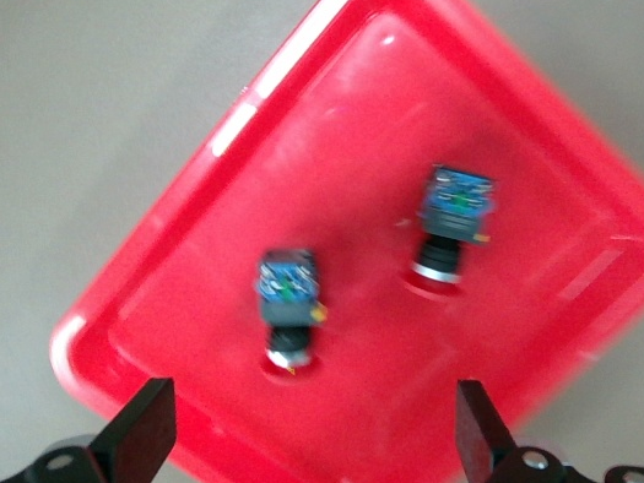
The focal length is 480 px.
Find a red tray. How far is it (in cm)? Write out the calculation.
Position in the image: (394, 82)
Edges: (205, 142), (532, 411)
Span in the image = √((532 − 205)² + (411 − 142)²) = 423 px
Real span ≈ 26.1 cm
Depth = focal length × real span ÷ span in the image = 480 × 26.1 ÷ 423 = 29.6 cm
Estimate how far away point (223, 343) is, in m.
0.32
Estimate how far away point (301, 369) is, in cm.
30.3
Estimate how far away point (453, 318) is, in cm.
31.8
